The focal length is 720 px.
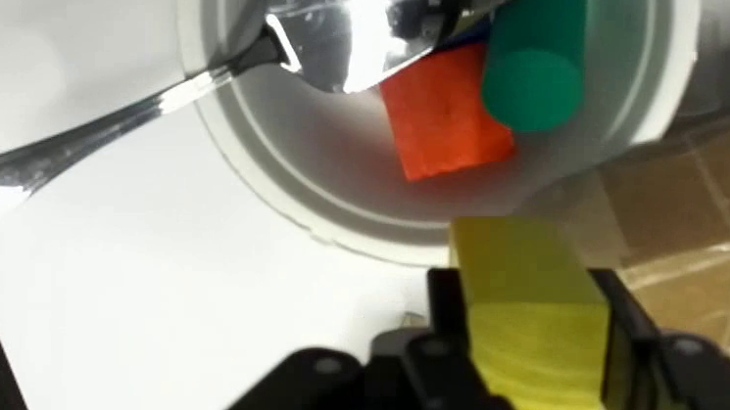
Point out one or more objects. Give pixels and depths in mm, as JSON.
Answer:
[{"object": "green cylinder", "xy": [537, 65], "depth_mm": 203}, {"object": "metal utensil", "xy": [360, 27], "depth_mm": 224}]

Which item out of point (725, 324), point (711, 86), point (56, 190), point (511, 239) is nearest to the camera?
point (511, 239)

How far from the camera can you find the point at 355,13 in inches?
8.75

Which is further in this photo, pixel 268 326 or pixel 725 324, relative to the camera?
pixel 268 326

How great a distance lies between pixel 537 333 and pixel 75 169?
245mm

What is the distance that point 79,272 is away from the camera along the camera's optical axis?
348 mm

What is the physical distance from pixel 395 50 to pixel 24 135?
7.19 inches

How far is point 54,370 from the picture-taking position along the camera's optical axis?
1.252 feet

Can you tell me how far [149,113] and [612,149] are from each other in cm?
14.6

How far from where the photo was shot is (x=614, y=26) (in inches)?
9.05

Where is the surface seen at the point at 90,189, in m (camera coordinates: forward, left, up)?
(0.326, 0.122, 0.007)

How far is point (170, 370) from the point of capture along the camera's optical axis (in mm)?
371

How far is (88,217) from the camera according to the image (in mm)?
333

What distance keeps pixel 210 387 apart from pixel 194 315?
4.6 cm

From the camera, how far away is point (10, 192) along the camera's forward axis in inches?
9.30

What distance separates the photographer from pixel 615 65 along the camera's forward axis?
23.1 cm

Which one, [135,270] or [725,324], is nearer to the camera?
[725,324]

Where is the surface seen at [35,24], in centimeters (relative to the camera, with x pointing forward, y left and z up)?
(29.3, 13.1, 7.2)
